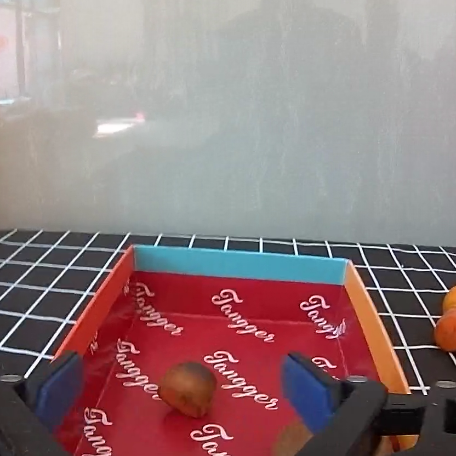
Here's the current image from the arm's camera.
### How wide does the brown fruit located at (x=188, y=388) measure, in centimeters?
The real width of the brown fruit located at (x=188, y=388) is roughly 3.1 centimeters.

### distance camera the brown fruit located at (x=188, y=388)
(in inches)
Relative to the camera, the brown fruit located at (x=188, y=388) sits at a depth of 8.3 inches.

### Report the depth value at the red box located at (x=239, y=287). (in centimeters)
Measured from the camera, the red box located at (x=239, y=287) is 30.6 centimeters away.

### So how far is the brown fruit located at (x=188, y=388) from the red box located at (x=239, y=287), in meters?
Going straight from the brown fruit located at (x=188, y=388) to the red box located at (x=239, y=287) covers 0.113 meters.

